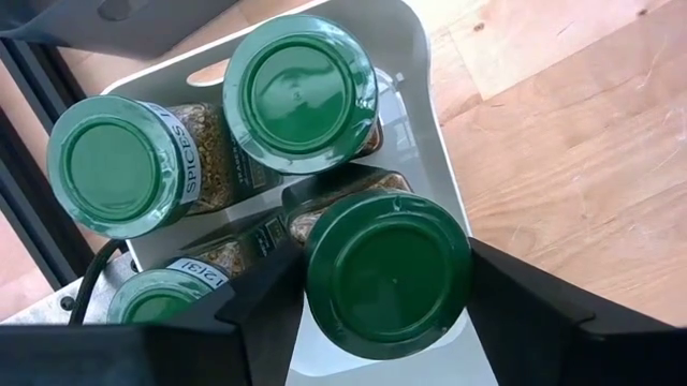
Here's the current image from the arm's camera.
Does the green lid fit in 2 centimeters of space side to side? Format: JSON
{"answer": false}
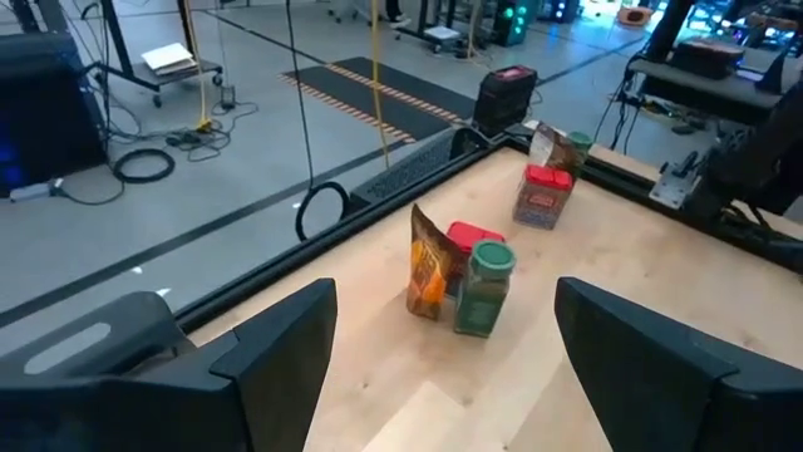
Does the jar fit in 3 centimeters of space side to side? Format: JSON
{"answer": false}
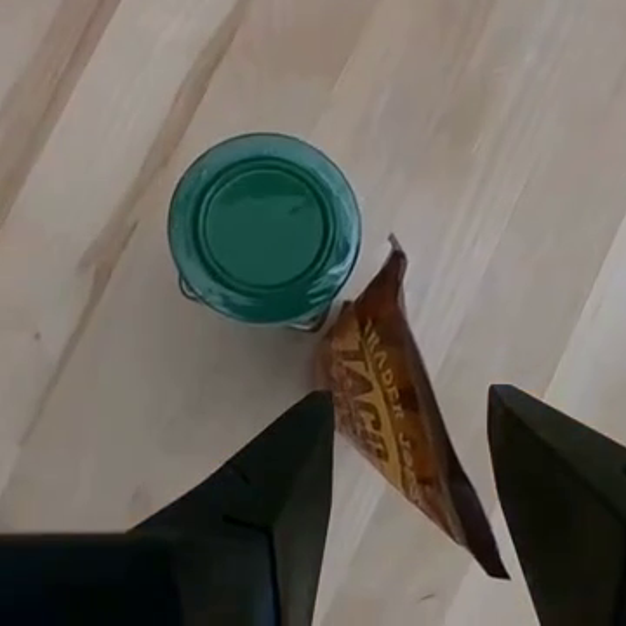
Does the green-lidded jar fit in 7 centimeters of space side to side? Format: JSON
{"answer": true}
